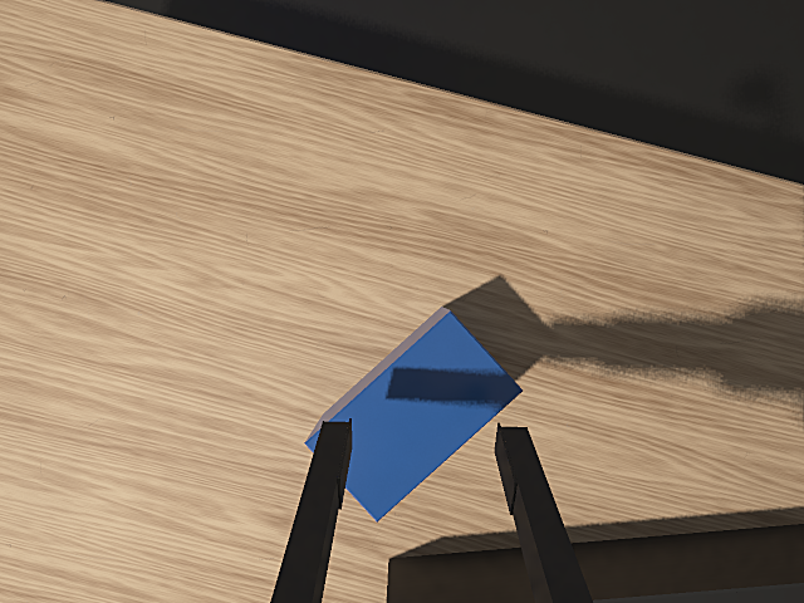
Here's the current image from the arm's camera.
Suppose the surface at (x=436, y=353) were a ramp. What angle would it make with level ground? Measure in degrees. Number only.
0
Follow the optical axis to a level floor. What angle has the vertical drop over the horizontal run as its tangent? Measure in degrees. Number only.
89
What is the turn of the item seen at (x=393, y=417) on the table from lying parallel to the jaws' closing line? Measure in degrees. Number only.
44
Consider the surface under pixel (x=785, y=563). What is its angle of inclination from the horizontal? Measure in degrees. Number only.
90
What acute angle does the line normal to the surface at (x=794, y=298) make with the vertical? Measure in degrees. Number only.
0
